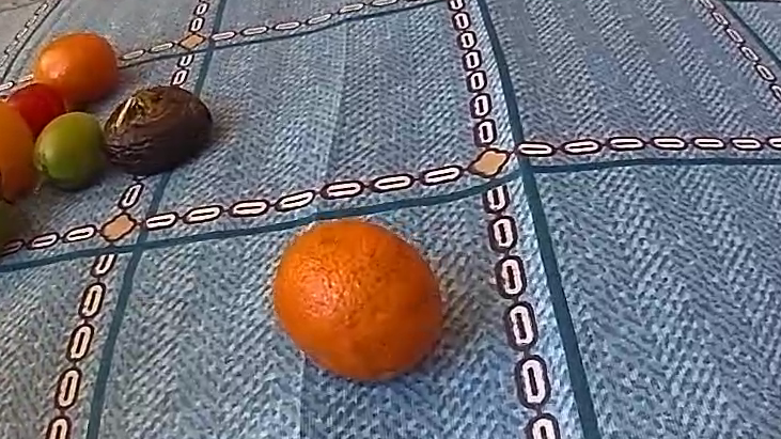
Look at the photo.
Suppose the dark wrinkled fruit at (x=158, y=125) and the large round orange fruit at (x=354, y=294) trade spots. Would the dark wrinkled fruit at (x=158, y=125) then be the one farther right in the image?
yes
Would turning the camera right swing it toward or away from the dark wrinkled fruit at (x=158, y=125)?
away from
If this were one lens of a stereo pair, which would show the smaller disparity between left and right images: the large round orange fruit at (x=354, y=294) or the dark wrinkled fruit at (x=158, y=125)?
the dark wrinkled fruit
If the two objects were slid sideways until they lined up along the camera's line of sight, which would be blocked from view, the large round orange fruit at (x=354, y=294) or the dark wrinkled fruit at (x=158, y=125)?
the dark wrinkled fruit
